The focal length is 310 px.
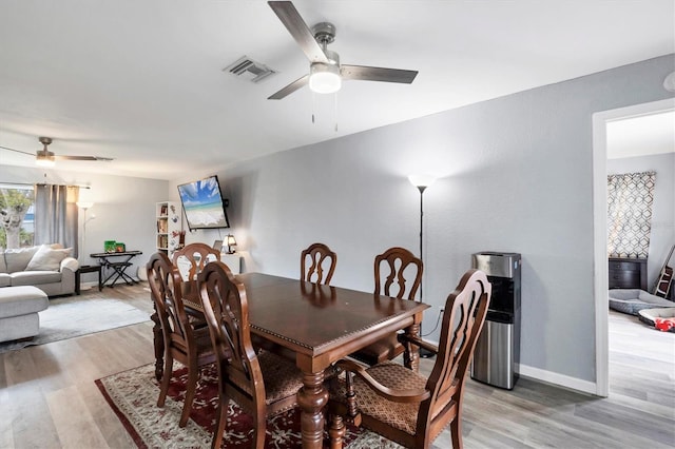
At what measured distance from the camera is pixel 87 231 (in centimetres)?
639

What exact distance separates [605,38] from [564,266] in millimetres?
1561

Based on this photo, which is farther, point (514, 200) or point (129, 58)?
point (514, 200)

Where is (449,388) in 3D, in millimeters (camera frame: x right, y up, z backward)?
(505, -738, -1392)

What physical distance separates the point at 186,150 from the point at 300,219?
6.56 feet

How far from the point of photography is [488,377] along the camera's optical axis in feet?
8.02

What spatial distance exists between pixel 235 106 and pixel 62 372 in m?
2.78

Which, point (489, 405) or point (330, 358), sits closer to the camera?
point (330, 358)

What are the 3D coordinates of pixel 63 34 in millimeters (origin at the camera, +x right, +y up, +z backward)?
(-1596, 1110, -1805)

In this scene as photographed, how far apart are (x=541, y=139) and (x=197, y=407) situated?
329 centimetres

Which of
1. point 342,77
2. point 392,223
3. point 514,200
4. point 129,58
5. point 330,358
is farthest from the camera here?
point 392,223

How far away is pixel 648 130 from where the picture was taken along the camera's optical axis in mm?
3641

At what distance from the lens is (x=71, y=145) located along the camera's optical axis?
4254 mm

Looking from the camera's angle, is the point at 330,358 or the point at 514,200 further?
the point at 514,200

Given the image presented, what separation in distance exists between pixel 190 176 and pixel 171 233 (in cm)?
133

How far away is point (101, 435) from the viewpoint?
72.7 inches

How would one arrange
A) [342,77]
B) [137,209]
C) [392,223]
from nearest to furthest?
[342,77] → [392,223] → [137,209]

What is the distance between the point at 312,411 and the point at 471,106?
278 cm

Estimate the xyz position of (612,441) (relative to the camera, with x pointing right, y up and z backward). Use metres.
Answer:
(1.60, -1.26, -1.80)

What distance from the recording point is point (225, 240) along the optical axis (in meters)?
5.47

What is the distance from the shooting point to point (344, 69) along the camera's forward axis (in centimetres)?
174

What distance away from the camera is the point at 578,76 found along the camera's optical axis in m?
2.35

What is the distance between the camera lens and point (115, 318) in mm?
4176
